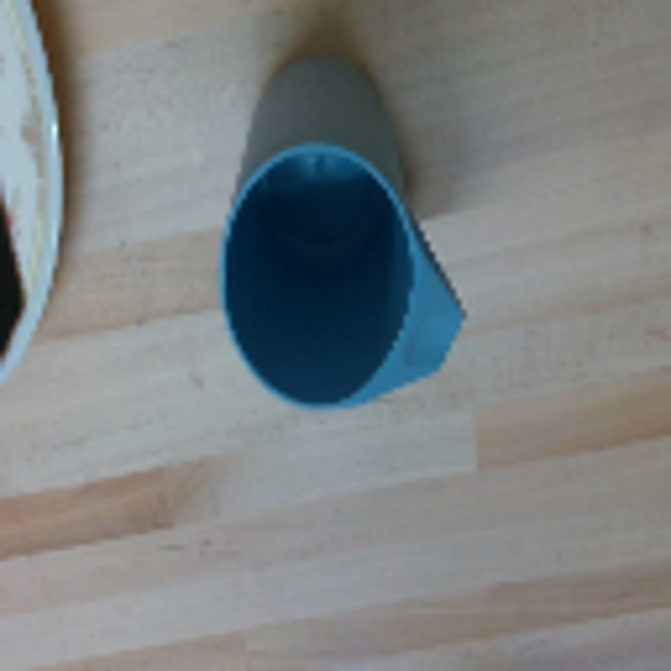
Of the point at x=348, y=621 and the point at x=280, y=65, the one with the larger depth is the point at x=348, y=621.
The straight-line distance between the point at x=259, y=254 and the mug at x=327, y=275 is 4 centimeters.
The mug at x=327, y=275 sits 36 centimeters from the camera.
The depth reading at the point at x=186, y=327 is 38 centimeters.
